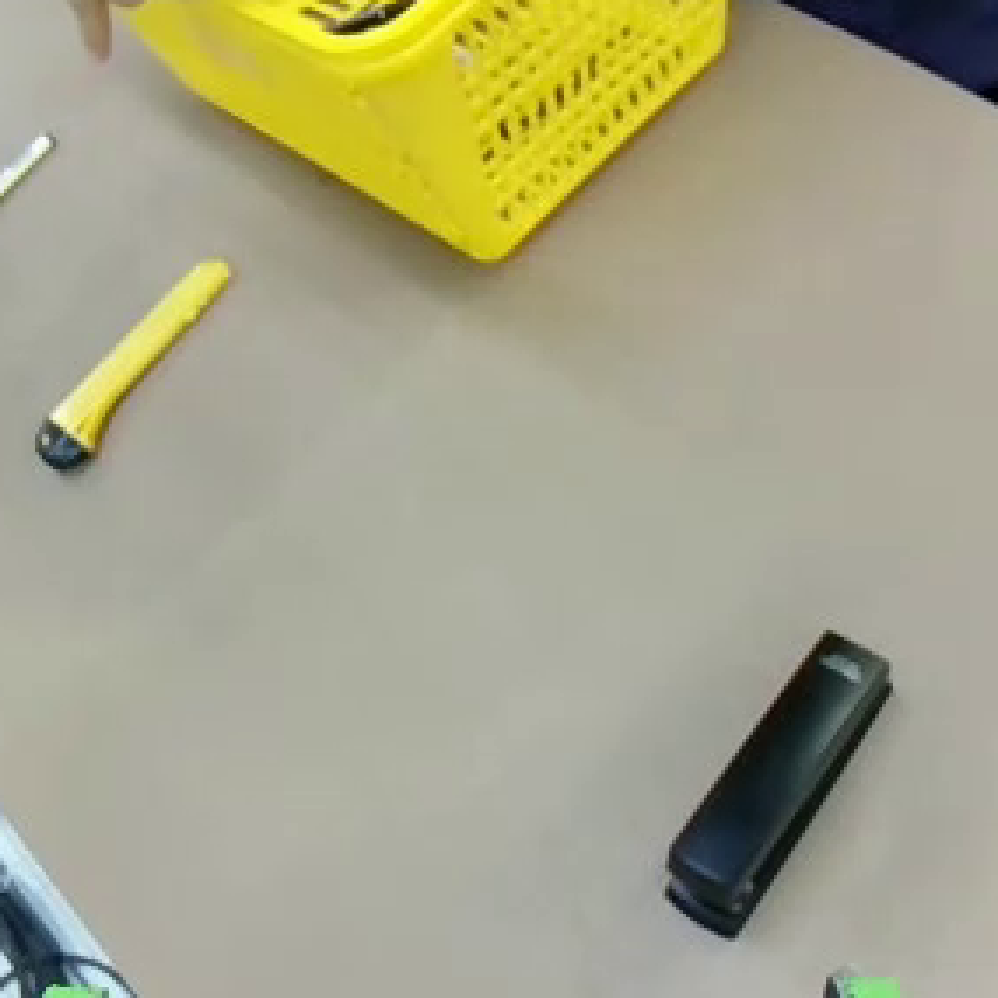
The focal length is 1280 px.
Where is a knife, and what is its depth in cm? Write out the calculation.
Location: (138, 362)
Edges: (47, 464), (218, 264)
Apparent span = sqrt((218 - 47)**2 + (464 - 264)**2) = 263 px
Physical span ~ 14.7 cm
Depth = focal length * physical span / apparent span = 1280 * 14.7 / 263 = 71.5 cm
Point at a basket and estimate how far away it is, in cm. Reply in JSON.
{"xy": [558, 5], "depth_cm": 49.9}
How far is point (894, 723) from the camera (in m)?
0.48
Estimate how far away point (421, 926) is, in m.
0.53
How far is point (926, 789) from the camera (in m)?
0.46
